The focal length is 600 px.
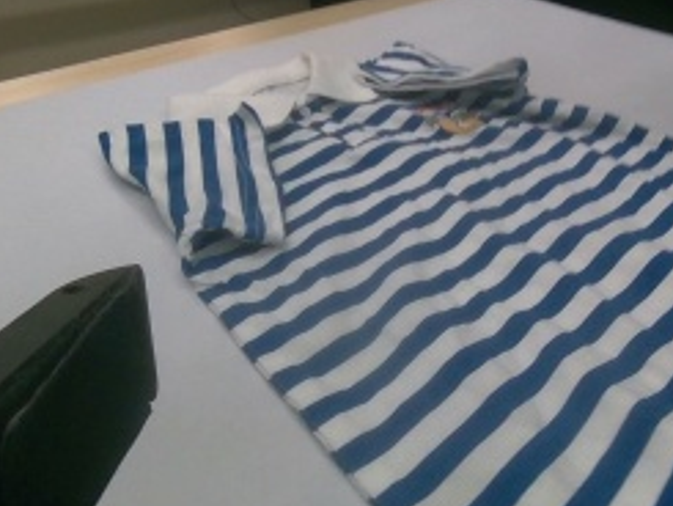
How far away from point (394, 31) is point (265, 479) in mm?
422

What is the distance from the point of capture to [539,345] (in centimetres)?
21.7

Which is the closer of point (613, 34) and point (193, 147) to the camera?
point (193, 147)

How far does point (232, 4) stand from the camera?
5.253 feet

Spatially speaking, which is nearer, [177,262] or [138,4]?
[177,262]

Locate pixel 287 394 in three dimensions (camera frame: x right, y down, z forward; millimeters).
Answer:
(-16, 48, 203)

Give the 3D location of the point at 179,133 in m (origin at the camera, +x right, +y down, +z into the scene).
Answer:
(-0.086, -0.066, 0.333)

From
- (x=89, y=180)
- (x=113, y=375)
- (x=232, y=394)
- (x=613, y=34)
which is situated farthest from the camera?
(x=613, y=34)

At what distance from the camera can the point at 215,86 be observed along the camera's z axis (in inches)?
16.25

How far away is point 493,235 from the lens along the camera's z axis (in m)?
0.271

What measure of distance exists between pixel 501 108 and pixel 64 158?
259mm

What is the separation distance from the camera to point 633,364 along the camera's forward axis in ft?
0.689

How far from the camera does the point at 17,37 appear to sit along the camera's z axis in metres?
1.338

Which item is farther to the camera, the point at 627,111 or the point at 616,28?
the point at 616,28

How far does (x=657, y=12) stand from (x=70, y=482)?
0.984m

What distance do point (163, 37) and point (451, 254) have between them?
4.818 ft

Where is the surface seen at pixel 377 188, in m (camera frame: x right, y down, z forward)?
(0.021, -0.033, 0.304)

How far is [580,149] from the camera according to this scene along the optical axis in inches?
12.98

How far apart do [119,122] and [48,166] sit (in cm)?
5.7

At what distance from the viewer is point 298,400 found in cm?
20.2

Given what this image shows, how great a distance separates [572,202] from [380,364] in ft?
0.473

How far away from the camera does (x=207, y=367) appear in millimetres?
215

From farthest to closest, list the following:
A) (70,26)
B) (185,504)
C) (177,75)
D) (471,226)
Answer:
(70,26) → (177,75) → (471,226) → (185,504)
